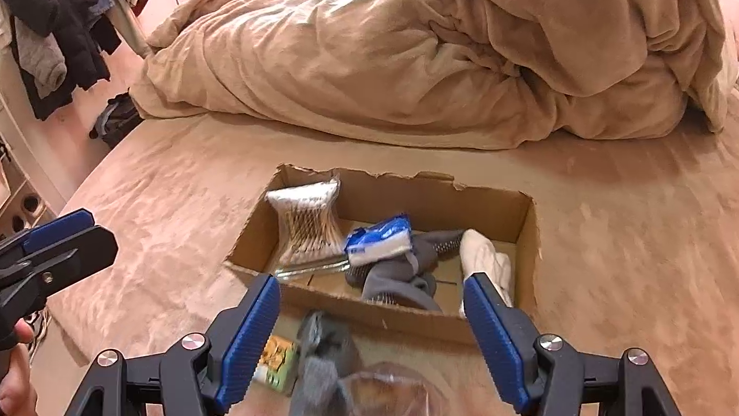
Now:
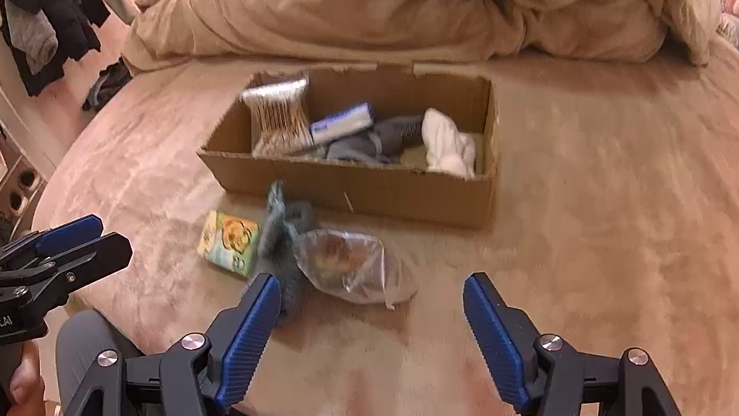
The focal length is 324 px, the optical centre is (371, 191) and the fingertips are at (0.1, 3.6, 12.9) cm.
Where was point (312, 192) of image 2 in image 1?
[348, 314]
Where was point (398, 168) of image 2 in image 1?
[442, 312]
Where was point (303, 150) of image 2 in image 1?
[334, 258]
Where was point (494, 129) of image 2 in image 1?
[536, 262]
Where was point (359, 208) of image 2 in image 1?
[393, 328]
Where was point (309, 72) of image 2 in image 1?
[340, 172]
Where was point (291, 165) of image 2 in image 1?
[331, 299]
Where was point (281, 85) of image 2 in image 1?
[310, 186]
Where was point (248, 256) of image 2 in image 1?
[283, 374]
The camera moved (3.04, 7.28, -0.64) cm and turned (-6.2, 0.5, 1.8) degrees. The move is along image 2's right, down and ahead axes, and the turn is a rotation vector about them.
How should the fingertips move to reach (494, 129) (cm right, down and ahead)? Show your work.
Match in image 1: (536, 262)
Lens distortion: too large to triangulate
Depth ≈ 22.7 cm
Right of the camera ≈ 9.2 cm
Down from the camera ≈ -4.7 cm
From the fingertips = (right, down, depth) - fingertips = (9.2, -4.7, 22.7) - (0.1, 3.6, 12.9) = (9.1, -8.3, 9.8) cm
Is that point where the fingertips would close? no
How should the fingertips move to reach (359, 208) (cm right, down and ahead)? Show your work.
Match in image 1: (393, 328)
Lens distortion: too large to triangulate
Depth ≈ 27.2 cm
Right of the camera = (x - centre x) · depth / focal length = (359 - 371) · 27.2 / 324 = -1.0 cm
Down from the camera = (y - centre y) · depth / focal length = (208 - 191) · 27.2 / 324 = 1.4 cm
From the fingertips = (right, down, depth) - fingertips = (-1.0, 1.4, 27.2) - (0.1, 3.6, 12.9) = (-1.1, -2.2, 14.3) cm
Is that point where the fingertips would close? no
